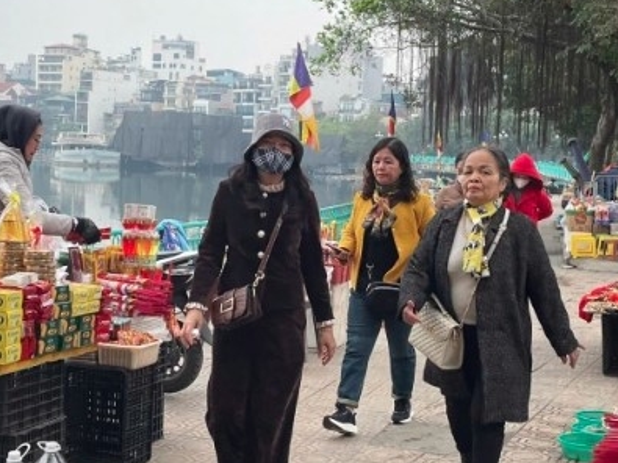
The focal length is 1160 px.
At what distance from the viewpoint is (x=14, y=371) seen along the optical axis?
5.22 meters

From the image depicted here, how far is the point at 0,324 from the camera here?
200 inches

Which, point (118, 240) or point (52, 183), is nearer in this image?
point (118, 240)

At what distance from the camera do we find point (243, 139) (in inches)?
216

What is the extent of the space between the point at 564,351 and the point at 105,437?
2435 millimetres

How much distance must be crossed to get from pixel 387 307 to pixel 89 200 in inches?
246

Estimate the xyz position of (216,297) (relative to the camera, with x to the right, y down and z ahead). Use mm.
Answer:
(-411, 295, 5146)

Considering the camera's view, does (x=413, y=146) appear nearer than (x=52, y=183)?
No

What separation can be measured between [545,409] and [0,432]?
394 cm

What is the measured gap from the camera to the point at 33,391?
18.1 feet

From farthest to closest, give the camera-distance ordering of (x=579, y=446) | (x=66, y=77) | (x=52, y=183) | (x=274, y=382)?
1. (x=66, y=77)
2. (x=52, y=183)
3. (x=579, y=446)
4. (x=274, y=382)

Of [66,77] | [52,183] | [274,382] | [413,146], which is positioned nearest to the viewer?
[274,382]

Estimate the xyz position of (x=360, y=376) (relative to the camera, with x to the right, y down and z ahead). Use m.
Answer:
(0.30, 0.86, 6.91)

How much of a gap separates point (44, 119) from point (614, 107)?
18297 mm

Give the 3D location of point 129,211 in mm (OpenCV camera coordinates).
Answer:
(-1044, -113, 6703)

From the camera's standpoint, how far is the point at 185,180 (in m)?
17.9

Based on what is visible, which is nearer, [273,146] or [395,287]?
[273,146]

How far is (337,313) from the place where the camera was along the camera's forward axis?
12008mm

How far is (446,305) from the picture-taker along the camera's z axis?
5.34 meters

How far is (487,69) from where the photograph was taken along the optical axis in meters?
24.6

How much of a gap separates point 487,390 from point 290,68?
11794 millimetres

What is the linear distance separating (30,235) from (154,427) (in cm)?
137

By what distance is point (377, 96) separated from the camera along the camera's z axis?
113ft
